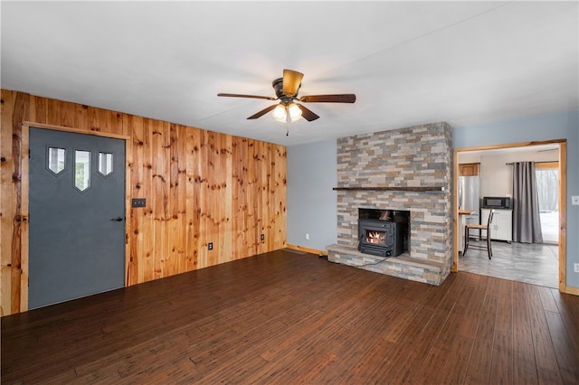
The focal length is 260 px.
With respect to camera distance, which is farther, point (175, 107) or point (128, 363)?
point (175, 107)

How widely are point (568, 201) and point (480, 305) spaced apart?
191 cm

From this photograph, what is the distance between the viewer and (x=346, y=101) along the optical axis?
7.44ft

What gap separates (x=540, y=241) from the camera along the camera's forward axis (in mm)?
6062

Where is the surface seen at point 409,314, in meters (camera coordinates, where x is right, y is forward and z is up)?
(1.29, 2.75, -1.31)

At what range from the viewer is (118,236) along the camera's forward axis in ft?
11.4

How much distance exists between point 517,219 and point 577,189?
11.9 ft

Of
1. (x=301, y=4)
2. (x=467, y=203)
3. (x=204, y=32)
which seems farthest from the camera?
(x=467, y=203)

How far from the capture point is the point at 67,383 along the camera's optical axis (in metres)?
1.78

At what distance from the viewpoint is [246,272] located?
164 inches

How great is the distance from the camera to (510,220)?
246 inches

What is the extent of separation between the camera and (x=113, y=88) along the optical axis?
104 inches

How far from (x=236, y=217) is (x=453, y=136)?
4018 millimetres

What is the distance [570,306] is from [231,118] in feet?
15.7

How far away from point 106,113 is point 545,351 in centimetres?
526

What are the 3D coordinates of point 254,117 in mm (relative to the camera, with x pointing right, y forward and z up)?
(-390, 2859, 836)

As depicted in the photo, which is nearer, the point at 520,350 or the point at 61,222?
the point at 520,350

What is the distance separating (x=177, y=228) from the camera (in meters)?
4.07

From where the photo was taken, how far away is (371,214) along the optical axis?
4789 mm

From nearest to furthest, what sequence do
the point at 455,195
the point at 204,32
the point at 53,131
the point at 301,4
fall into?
the point at 301,4 → the point at 204,32 → the point at 53,131 → the point at 455,195

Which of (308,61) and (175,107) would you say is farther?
(175,107)

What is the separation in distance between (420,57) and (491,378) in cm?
244

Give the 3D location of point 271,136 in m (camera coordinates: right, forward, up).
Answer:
(-0.34, 4.94, 1.08)
